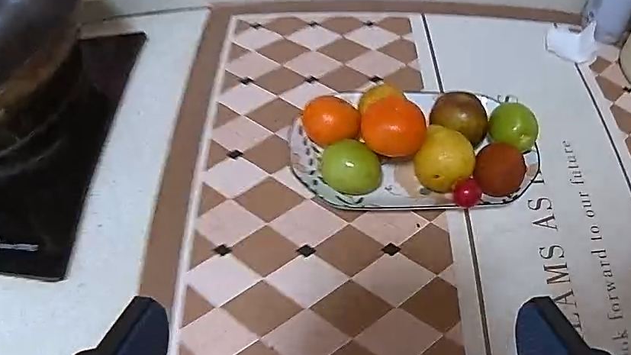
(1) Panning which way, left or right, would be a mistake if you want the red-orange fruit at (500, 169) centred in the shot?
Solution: Left
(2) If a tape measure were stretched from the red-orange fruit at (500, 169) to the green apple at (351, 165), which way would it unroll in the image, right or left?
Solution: Left
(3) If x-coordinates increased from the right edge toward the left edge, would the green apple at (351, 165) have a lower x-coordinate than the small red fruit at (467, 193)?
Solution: No
